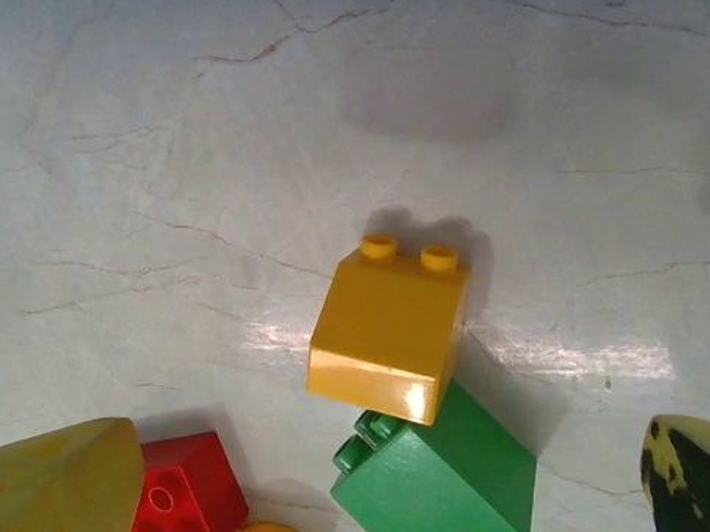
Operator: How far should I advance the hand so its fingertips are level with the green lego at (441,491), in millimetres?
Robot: approximately 25 millimetres
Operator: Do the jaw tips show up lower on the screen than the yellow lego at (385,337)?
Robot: yes
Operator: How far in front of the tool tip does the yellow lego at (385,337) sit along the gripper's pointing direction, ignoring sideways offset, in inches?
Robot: approximately 1.6 inches
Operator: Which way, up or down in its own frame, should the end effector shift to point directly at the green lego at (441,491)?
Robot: down
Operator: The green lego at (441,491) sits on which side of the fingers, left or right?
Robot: right
